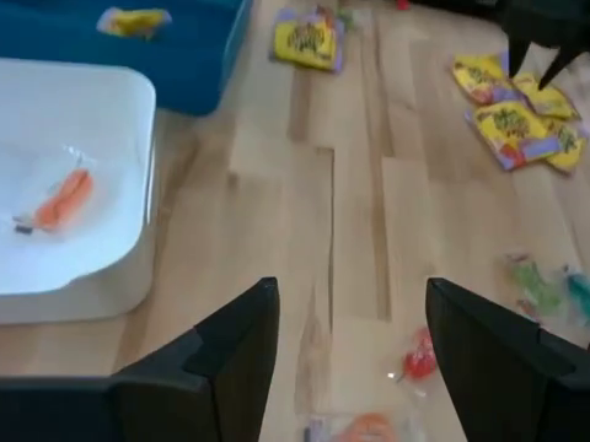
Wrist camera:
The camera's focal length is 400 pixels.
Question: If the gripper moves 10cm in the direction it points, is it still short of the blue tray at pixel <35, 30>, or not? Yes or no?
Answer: yes

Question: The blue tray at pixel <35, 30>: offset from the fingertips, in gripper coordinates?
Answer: The gripper should go 8.5in left, 3.6in up and 8.6in forward.

